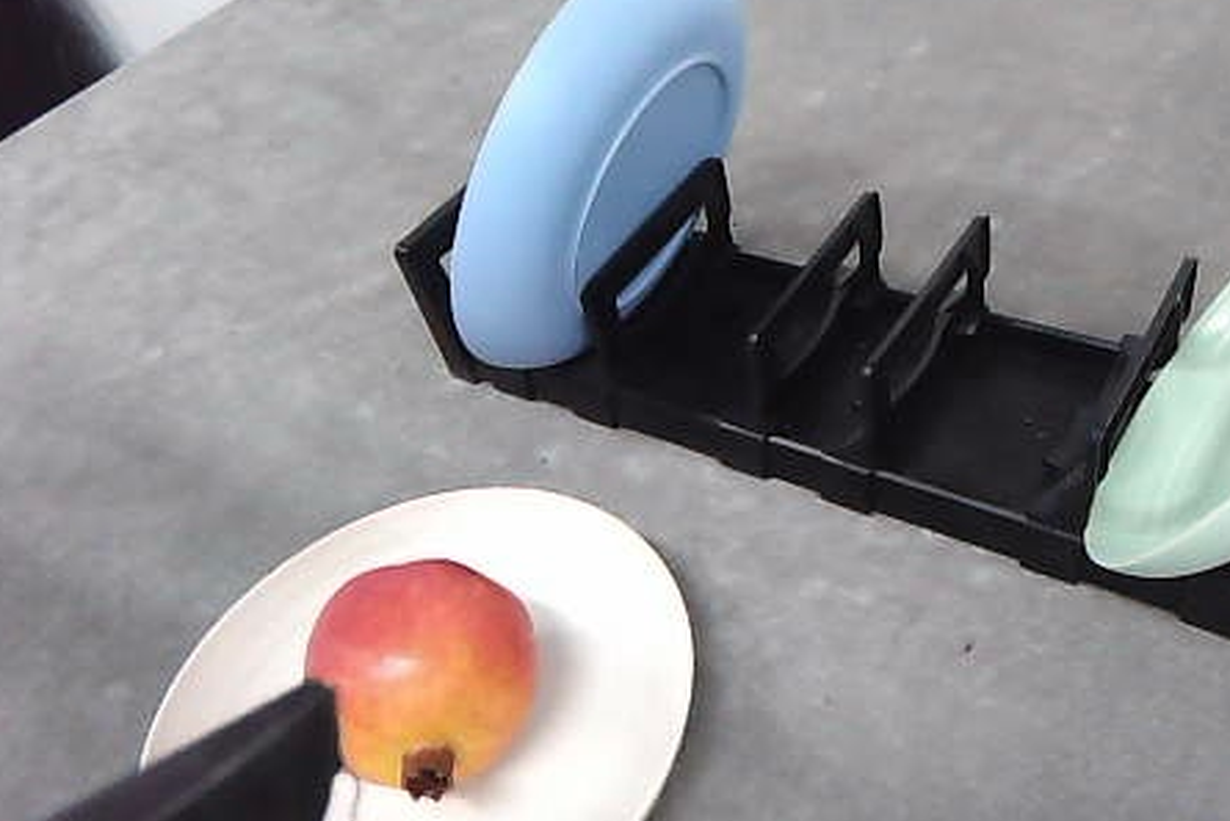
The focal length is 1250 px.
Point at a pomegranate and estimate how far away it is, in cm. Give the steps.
Location: (424, 675)
Opposite edges: (383, 567), (474, 775)
Apparent span = sqrt((474 - 383)^2 + (775 - 567)^2) = 227 px
Physical span: about 7.8 cm
Distance = focal length * physical span / apparent span = 1250 * 7.8 / 227 = 43.0 cm
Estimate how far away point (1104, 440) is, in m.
0.45
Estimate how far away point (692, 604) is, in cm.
49.5
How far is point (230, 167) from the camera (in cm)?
78.4
